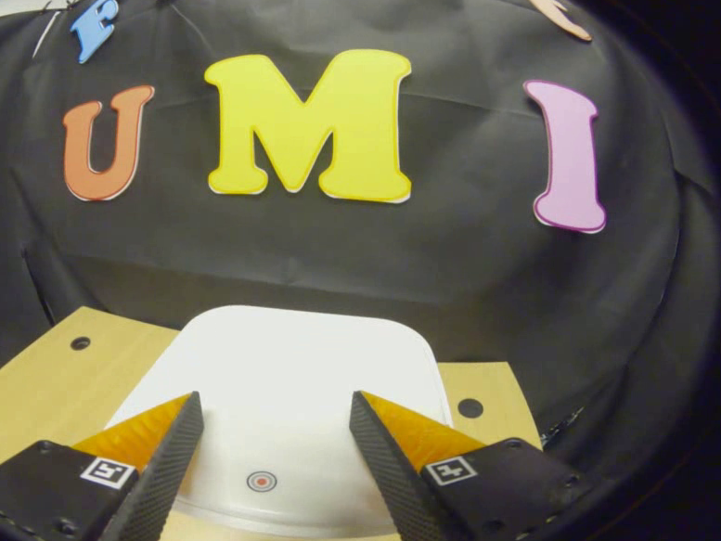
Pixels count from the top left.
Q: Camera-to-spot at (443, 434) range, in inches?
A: about 4.2 inches
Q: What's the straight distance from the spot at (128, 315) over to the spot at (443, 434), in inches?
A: about 31.6 inches
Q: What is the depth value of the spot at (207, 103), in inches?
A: about 15.7 inches
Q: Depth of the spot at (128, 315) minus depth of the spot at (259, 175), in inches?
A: about 5.5 inches
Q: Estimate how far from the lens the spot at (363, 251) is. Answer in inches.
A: about 19.9 inches
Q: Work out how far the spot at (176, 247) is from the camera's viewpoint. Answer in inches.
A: about 19.7 inches
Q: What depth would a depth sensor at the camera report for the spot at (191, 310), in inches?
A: about 22.2 inches
